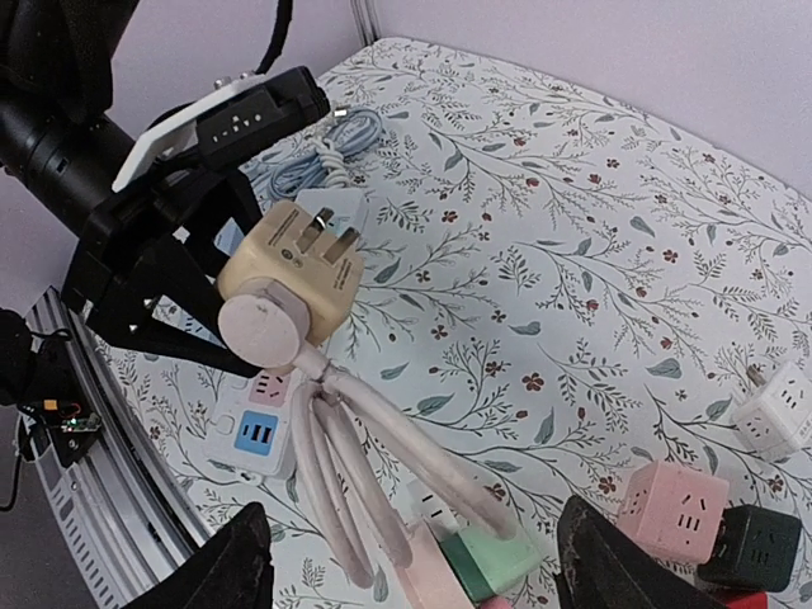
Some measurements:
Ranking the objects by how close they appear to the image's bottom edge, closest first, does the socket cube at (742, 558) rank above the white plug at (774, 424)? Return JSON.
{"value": "yes"}
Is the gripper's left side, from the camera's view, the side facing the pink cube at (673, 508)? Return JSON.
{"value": "no"}
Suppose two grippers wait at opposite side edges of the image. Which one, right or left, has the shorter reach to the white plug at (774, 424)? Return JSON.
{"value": "right"}
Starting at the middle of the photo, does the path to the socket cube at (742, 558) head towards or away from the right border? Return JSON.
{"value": "towards"}
